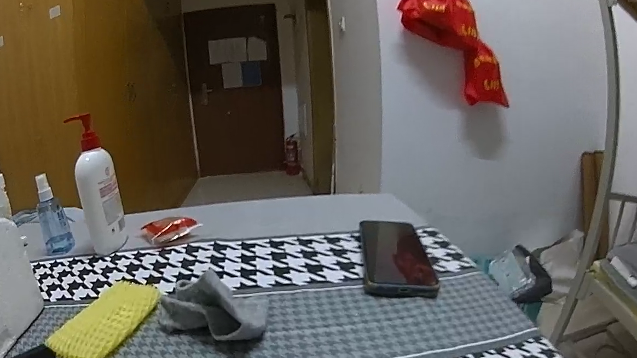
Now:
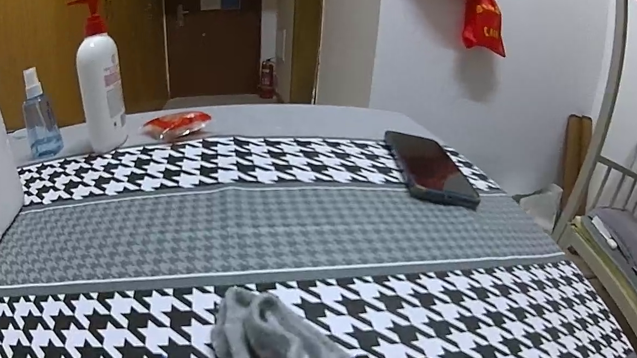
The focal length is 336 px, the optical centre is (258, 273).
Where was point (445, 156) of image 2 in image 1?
[415, 240]
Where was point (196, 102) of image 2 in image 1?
[225, 180]
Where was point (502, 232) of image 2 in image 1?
[460, 318]
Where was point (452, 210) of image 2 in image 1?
[407, 302]
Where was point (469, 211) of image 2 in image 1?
[426, 300]
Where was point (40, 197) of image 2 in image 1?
[49, 295]
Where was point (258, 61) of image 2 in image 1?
[282, 137]
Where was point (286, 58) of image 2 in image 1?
[308, 133]
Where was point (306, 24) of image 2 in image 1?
[322, 97]
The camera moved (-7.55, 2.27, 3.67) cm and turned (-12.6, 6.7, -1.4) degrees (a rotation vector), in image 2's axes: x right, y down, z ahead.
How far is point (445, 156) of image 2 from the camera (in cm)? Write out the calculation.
Match in image 1: (415, 240)
Lens distortion: too large to triangulate
Depth: about 34.0 cm
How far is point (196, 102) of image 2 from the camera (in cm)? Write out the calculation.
Match in image 1: (225, 180)
Lens distortion: too large to triangulate
Depth: about 318.1 cm
